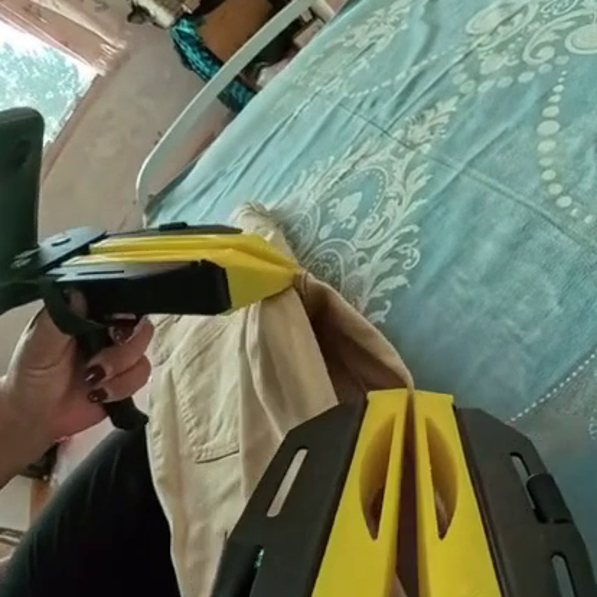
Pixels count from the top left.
Estimate the camera's range to the spot at (x=234, y=452).
a) 36.0 cm
b) 8.4 cm
c) 17.4 cm

a) 36.0 cm

Need to know if the spot at (x=538, y=320) is further from the camera than the spot at (x=378, y=143).
a) No
b) Yes

a) No

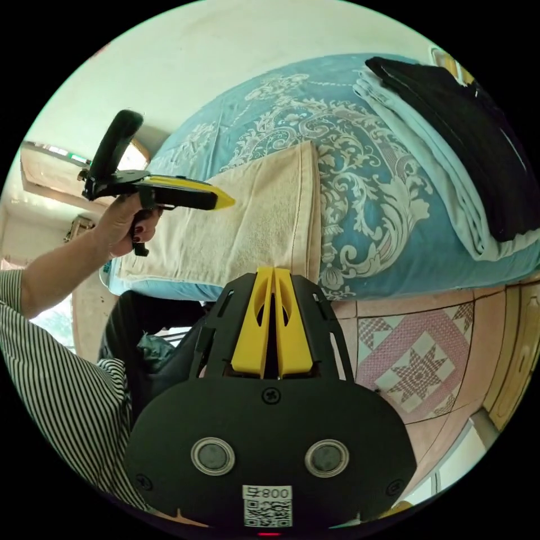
Estimate the camera's range to the spot at (x=207, y=328).
a) 7.4 cm
b) 19.3 cm
c) 31.3 cm
d) 11.9 cm

a) 7.4 cm

Need to know if the spot at (x=376, y=235) is further from the camera than the spot at (x=335, y=199).
a) Yes
b) No

b) No

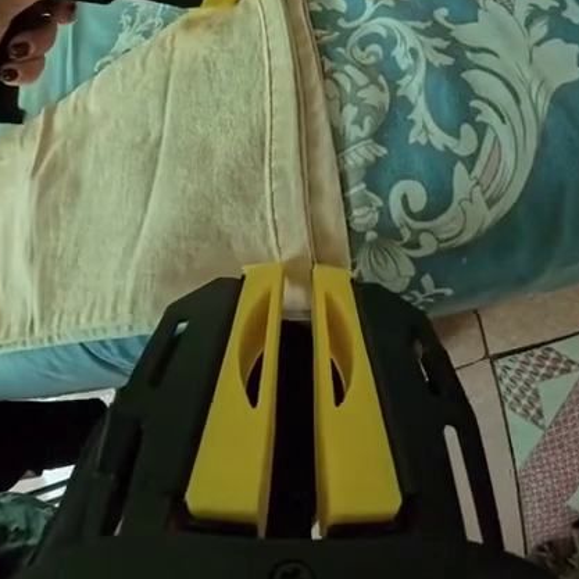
Estimate the camera's range to the spot at (x=368, y=186).
a) 12.7 cm
b) 19.9 cm

b) 19.9 cm

Need to know if the spot at (x=560, y=386) is further from the camera than the spot at (x=379, y=171).
a) Yes
b) No

a) Yes

